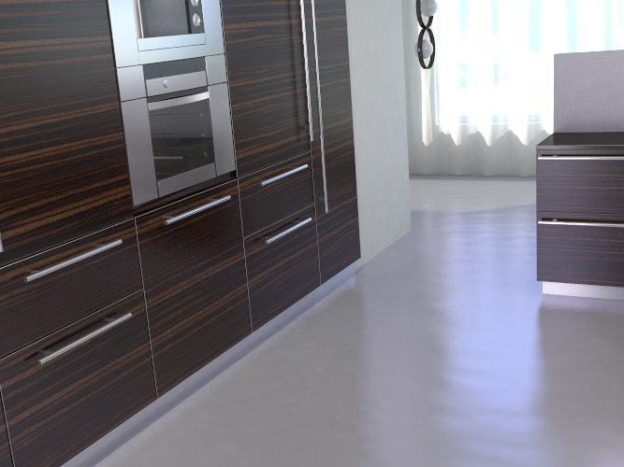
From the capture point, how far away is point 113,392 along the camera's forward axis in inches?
127

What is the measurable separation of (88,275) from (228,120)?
3.82 feet

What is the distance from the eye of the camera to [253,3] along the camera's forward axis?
159 inches

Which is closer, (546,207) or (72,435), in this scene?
(72,435)

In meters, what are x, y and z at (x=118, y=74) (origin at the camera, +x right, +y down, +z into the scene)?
(-0.75, -0.62, 3.17)

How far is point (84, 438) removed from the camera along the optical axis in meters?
3.09

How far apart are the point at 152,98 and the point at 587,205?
7.94 ft

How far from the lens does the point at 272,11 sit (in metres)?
4.22

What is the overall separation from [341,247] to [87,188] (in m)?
2.31

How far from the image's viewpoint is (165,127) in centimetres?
346

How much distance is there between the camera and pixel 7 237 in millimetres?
2708

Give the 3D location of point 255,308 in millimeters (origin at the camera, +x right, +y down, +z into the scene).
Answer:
(-286, 382, 4203)

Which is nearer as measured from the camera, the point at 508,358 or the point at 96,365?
the point at 96,365

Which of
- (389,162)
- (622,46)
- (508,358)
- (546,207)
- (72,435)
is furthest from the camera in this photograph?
(622,46)

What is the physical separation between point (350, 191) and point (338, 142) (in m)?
0.36

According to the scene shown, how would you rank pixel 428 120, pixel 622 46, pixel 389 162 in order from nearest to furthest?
pixel 389 162 < pixel 622 46 < pixel 428 120

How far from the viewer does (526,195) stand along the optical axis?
7257 millimetres

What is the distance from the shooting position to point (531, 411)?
341 centimetres

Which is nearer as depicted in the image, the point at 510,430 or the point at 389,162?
the point at 510,430

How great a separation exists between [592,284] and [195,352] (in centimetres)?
223

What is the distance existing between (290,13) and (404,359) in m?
1.89

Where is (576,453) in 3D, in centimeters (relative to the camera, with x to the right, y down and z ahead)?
(96, 80, 307)

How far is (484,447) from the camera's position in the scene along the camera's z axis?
3145mm
